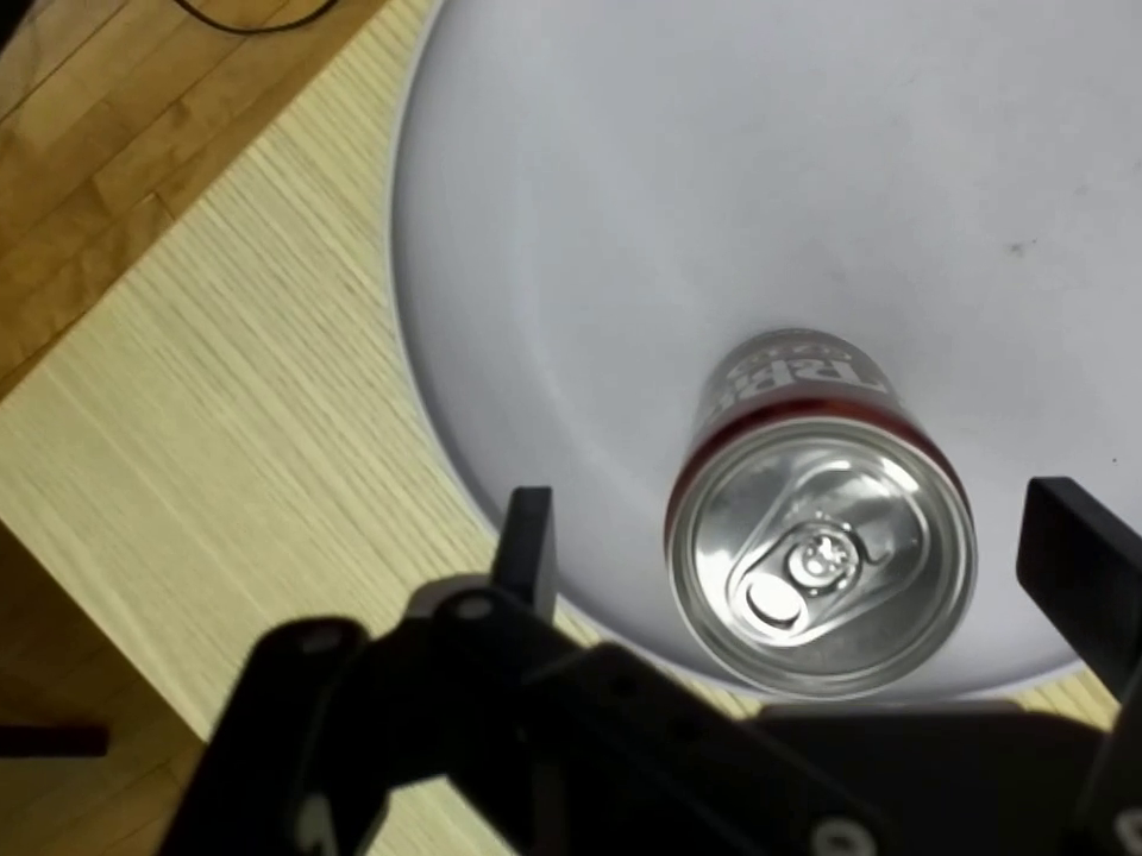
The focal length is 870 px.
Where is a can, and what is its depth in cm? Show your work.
Pixel: (821, 539)
Endpoints: (682, 613), (925, 434)
Apparent size = sqrt((925 - 682)^2 + (613 - 434)^2) = 302 px
Physical size ≈ 5.4 cm
Depth = focal length * physical size / apparent size = 870 * 5.4 / 302 = 15.6 cm
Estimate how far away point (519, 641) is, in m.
0.106
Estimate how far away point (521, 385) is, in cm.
26.0
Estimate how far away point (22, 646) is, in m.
1.191
